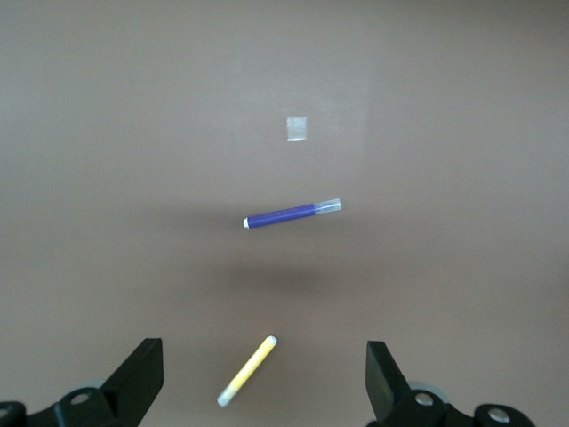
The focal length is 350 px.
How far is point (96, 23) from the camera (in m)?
0.430
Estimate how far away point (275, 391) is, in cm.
52.1
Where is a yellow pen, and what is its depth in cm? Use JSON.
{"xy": [269, 342], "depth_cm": 49.5}
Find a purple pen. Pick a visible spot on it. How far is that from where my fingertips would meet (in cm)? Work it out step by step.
Where the fingertips would meet: pixel (265, 347), depth ≈ 16.4 cm
Purple pen: pixel (311, 209), depth ≈ 47.2 cm
Forward = object depth - fingertip depth = 47.2 - 16.4 = 30.8 cm
Right of the fingertips ≈ 4.4 cm
Down from the fingertips ≈ -7.3 cm
Straight-line distance = sqrt(forward^2 + right^2 + down^2) = sqrt(30.8^2 + 4.4^2 + (-7.3)^2) = 32.0 cm
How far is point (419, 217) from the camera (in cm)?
47.5
